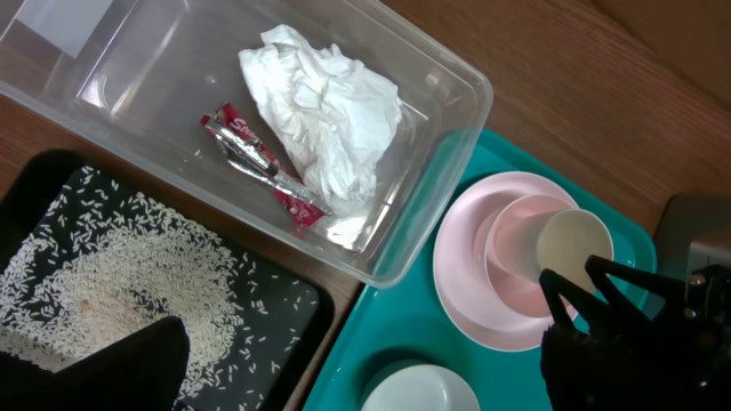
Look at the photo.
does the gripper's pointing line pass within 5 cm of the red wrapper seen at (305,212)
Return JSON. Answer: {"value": false}
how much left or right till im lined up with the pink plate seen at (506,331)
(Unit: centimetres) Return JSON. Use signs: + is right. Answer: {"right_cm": 14.9}
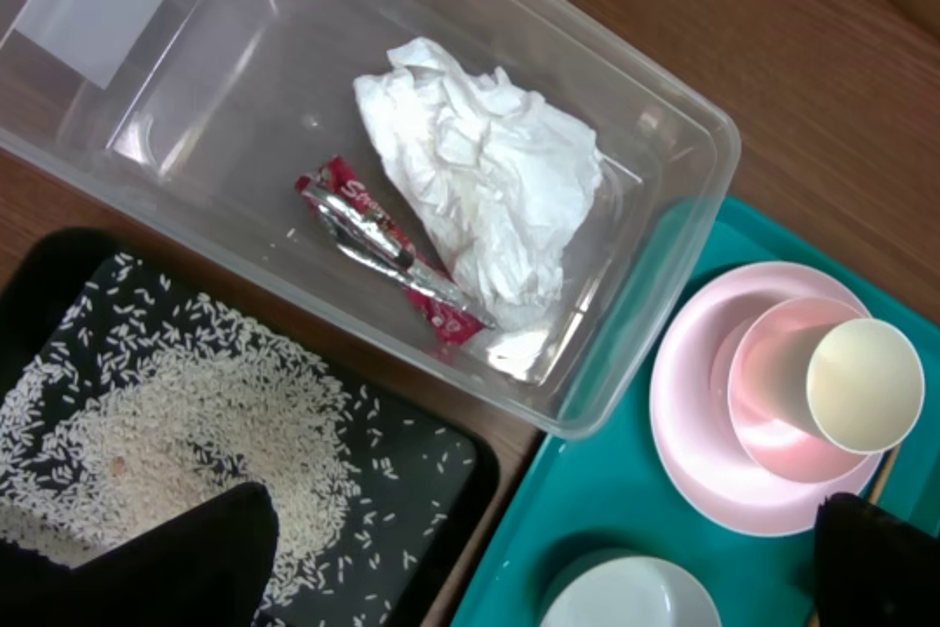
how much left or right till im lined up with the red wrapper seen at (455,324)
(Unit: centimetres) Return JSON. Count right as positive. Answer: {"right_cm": -5.7}
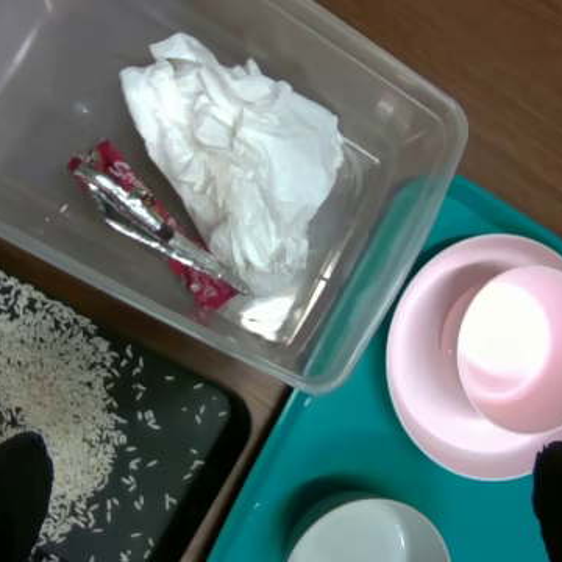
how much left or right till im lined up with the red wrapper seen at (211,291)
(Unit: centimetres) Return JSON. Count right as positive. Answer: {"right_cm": -5.7}
